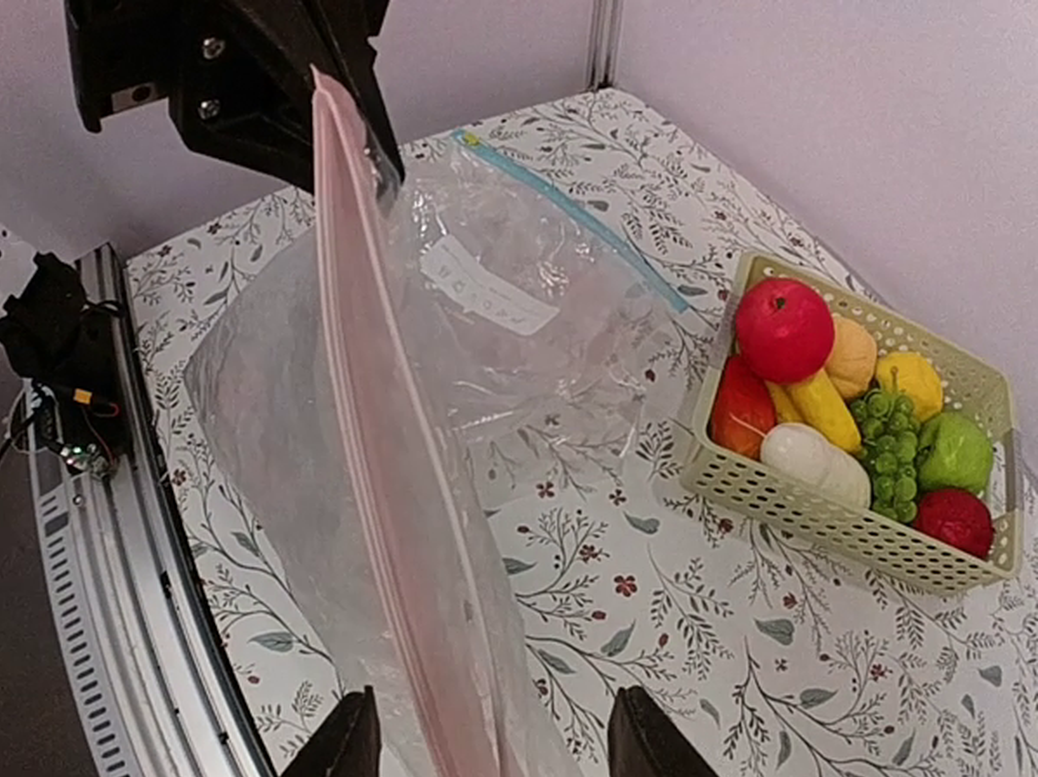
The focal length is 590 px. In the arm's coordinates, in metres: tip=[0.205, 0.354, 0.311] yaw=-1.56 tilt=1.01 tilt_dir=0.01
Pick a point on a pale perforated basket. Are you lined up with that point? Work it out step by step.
Pale perforated basket: at (728, 477)
Going straight down, the gripper lands at: (497, 740)
Gap right in the image ~ 0.165 m
Gap up in the image ~ 0.161 m
Image right, in the arm's axes = (cos(yaw), sin(yaw)) = (cos(-1.56), sin(-1.56)) = (0.011, -1.000)
Image up, in the arm's axes = (-sin(yaw), cos(yaw)) = (1.000, 0.011)
Move = gap right * image right + gap up * image up = 0.165 * (0.011, -1.000) + 0.161 * (1.000, 0.011) = (0.163, -0.163) m
New position = tip + move = (0.205, 0.354) + (0.163, -0.163) = (0.368, 0.191) m
Distance to move = sqrt(0.163**2 + (-0.163)**2) = 0.231 m
Lined up (within 0.02 m)? 0.231 >= 0.02, so no
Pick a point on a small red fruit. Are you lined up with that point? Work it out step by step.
Small red fruit: at (955, 515)
Going straight down, the gripper lands at: (497, 740)
Gap right in the image ~ 0.347 m
Gap up in the image ~ 0.106 m
Image right, in the arm's axes = (cos(yaw), sin(yaw)) = (cos(-1.56), sin(-1.56)) = (0.011, -1.000)
Image up, in the arm's axes = (-sin(yaw), cos(yaw)) = (1.000, 0.011)
Move = gap right * image right + gap up * image up = 0.347 * (0.011, -1.000) + 0.106 * (1.000, 0.011) = (0.110, -0.346) m
New position = tip + move = (0.205, 0.354) + (0.110, -0.346) = (0.315, 0.008) m
Distance to move = sqrt(0.110**2 + (-0.346)**2) = 0.363 m
Lined up (within 0.02 m)? 0.363 >= 0.02, so no
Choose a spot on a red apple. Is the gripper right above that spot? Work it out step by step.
Red apple: at (785, 321)
Going straight down, the gripper lands at: (497, 740)
Gap right in the image ~ 0.204 m
Gap up in the image ~ 0.240 m
Image right, in the arm's axes = (cos(yaw), sin(yaw)) = (cos(-1.56), sin(-1.56)) = (0.011, -1.000)
Image up, in the arm's axes = (-sin(yaw), cos(yaw)) = (1.000, 0.011)
Move = gap right * image right + gap up * image up = 0.204 * (0.011, -1.000) + 0.240 * (1.000, 0.011) = (0.242, -0.201) m
New position = tip + move = (0.205, 0.354) + (0.242, -0.201) = (0.447, 0.153) m
Distance to move = sqrt(0.242**2 + (-0.201)**2) = 0.315 m
Lined up (within 0.02 m)? 0.315 >= 0.02, so no
